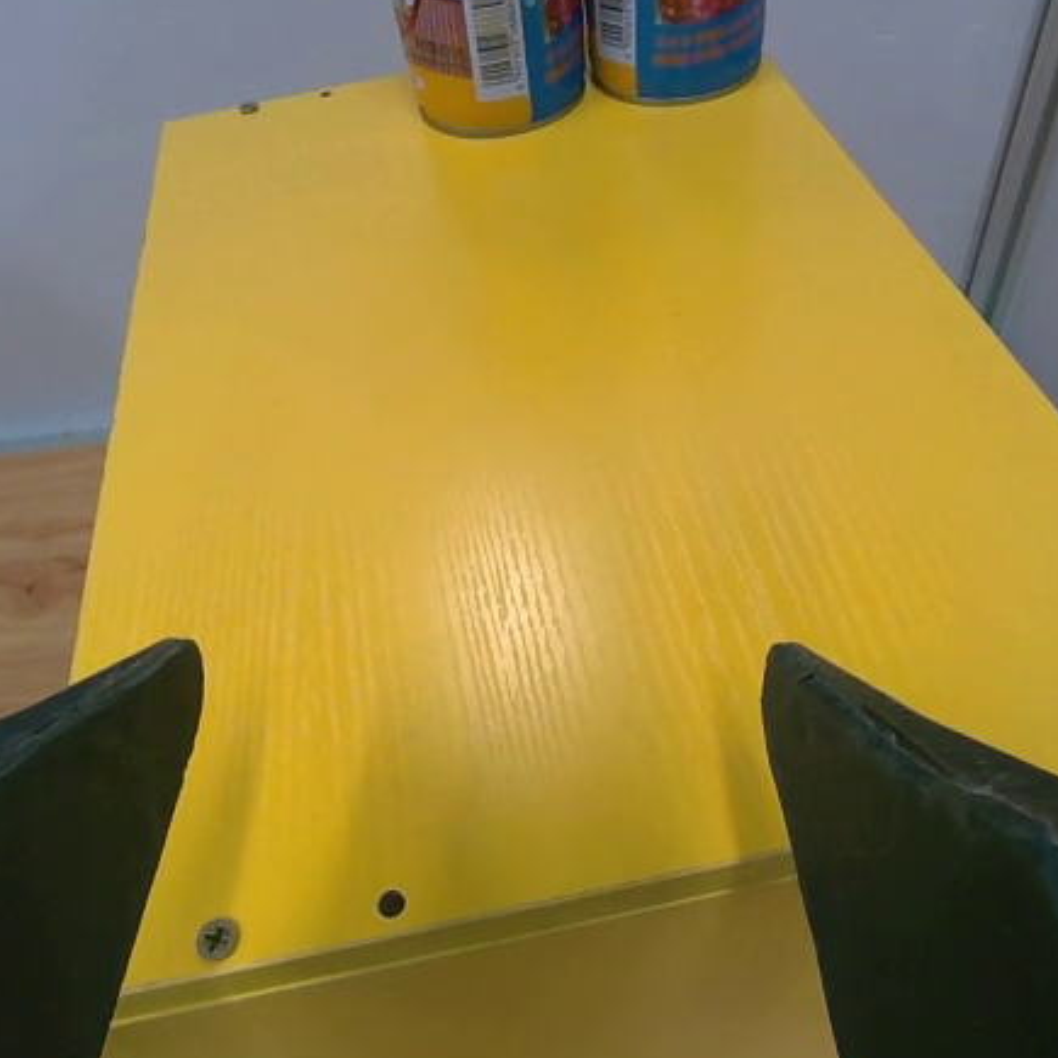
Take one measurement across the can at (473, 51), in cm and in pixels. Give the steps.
Physical size ≈ 6.4 cm
Edges: (404, 51), (584, 51)
Size in pixels = 584 − 404 = 180 px
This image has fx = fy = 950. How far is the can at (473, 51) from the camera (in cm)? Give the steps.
Depth = focal length × physical size / size in pixels = 950 × 6.4 / 180 = 33.8 cm
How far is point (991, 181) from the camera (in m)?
0.664
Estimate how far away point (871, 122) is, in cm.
63.7
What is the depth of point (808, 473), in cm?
22.0
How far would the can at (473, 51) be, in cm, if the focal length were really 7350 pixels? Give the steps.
Depth = focal length × physical size / size in pixels = 7350 × 6.4 / 180 = 261.3 cm
